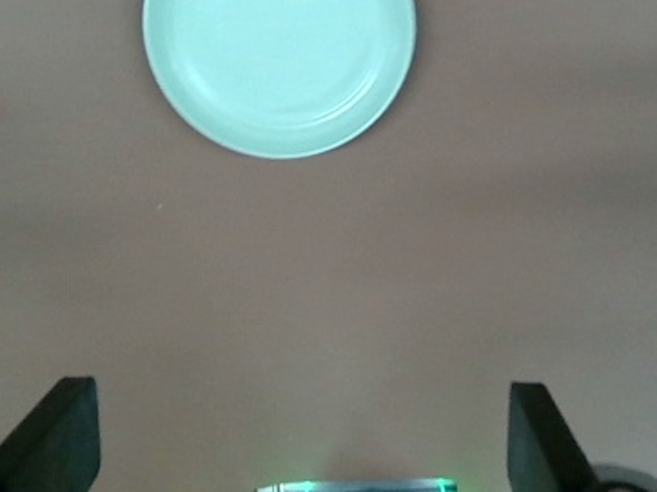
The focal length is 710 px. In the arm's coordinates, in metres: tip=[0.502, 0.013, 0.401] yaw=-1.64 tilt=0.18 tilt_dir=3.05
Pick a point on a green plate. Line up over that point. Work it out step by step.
Green plate: at (276, 8)
Where the gripper would land: (339, 69)
Gap right in the image ≈ -0.046 m
Gap up in the image ≈ 0.047 m
Image right, in the arm's axes = (cos(yaw), sin(yaw)) = (cos(-1.64), sin(-1.64)) = (-0.069, -0.998)
Image up, in the arm's axes = (-sin(yaw), cos(yaw)) = (0.998, -0.069)
Move = gap right × image right + gap up × image up = -0.046 × (-0.069, -0.998) + 0.047 × (0.998, -0.069) = (0.050, 0.043) m
Goal = tip + move = (0.502, 0.013) + (0.050, 0.043) = (0.552, 0.056) m
Distance to move = √(0.050² + 0.043²) = 0.066 m
Lined up before the move (within 0.02 m)? 0.066 ≥ 0.02, so no
